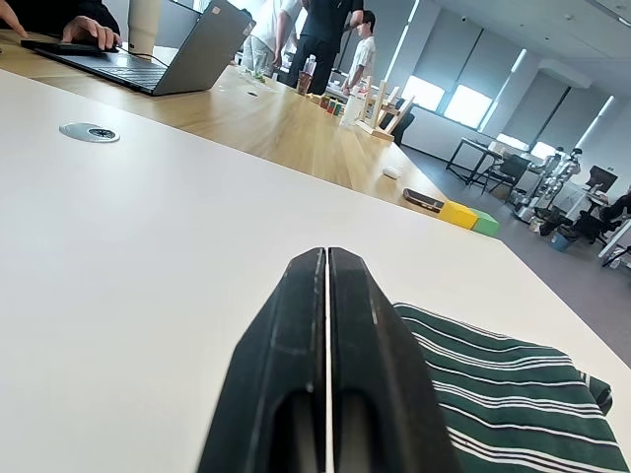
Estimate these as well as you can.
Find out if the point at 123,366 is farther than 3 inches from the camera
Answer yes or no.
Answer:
Yes
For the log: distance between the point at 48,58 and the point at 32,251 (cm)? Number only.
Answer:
61.5
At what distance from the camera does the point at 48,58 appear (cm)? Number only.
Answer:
57.1
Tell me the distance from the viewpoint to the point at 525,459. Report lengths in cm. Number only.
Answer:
17.9
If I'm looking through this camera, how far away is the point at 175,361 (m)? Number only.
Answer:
0.182
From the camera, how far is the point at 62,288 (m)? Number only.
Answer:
0.194
